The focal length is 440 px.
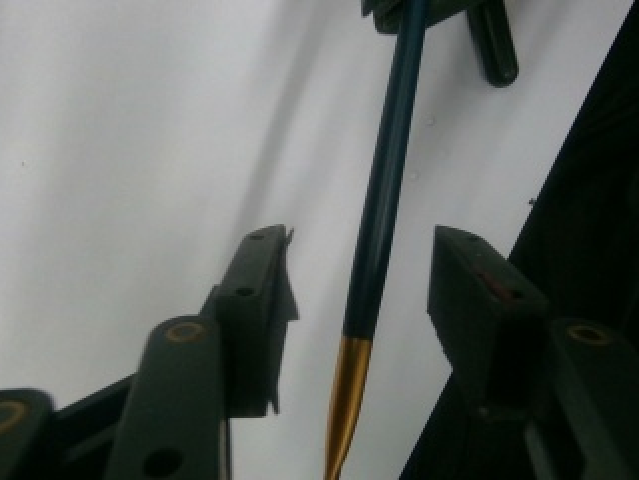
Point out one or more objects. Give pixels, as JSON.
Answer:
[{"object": "brush", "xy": [382, 201]}]

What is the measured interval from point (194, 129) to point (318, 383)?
4.84 inches

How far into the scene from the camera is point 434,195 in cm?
18.2

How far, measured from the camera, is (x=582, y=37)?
0.565ft

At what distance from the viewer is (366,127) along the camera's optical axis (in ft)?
0.56

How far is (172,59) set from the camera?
15.7 centimetres

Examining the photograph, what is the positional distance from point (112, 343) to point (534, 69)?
207mm

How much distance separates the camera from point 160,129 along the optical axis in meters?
0.16

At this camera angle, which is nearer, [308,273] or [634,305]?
[308,273]

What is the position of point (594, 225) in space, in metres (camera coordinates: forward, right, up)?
(0.251, 0.159, 0.009)

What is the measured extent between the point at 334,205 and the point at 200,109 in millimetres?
63

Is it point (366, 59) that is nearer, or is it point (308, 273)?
point (366, 59)

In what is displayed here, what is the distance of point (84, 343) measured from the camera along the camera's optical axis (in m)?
0.18

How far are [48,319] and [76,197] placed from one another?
2.10 inches

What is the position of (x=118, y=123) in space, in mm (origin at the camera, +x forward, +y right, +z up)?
(160, -75, 43)

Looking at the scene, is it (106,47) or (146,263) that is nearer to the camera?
(106,47)

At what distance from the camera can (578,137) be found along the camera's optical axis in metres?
0.25

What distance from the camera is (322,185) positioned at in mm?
175
